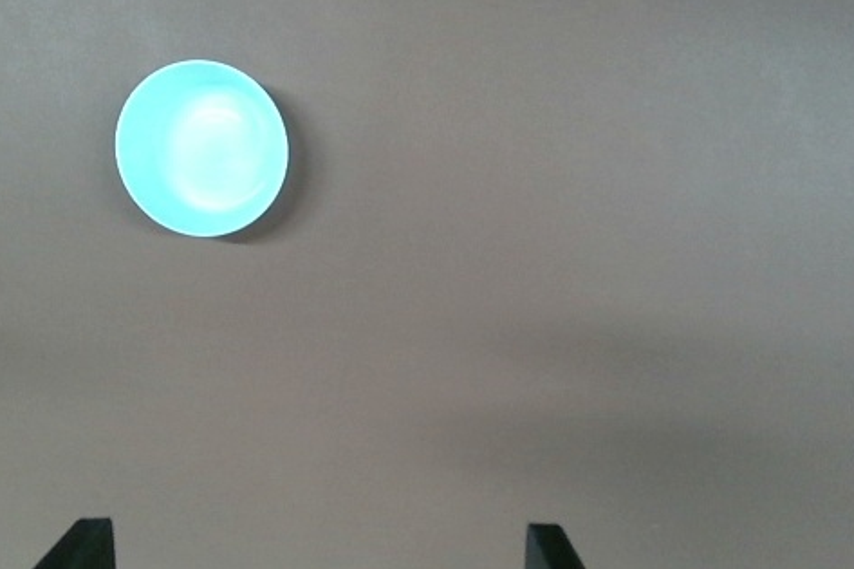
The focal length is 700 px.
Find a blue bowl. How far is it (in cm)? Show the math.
Pixel: (201, 138)
Endpoints: (202, 60), (202, 235)
Span in the image = 235 - 60 = 175 px
True span ≈ 12.2 cm
Depth = focal length · true span / span in the image = 700 · 12.2 / 175 = 48.8 cm
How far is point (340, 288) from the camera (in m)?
0.541
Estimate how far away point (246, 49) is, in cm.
50.9
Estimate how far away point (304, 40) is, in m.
0.507
